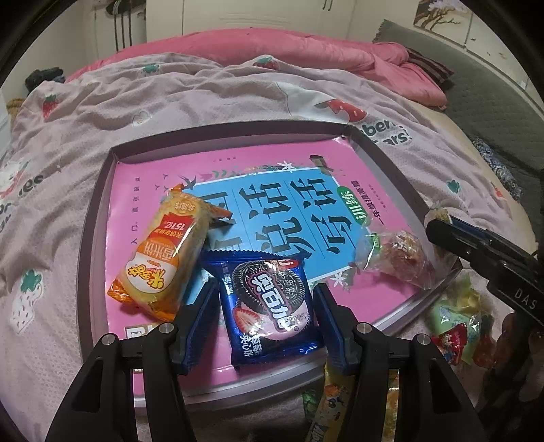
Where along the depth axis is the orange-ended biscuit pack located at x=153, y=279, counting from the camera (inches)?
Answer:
4.0
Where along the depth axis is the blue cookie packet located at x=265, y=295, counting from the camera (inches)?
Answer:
4.3
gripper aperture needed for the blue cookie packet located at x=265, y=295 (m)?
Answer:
0.049
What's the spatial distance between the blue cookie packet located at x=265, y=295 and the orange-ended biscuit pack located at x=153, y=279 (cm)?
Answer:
6.3
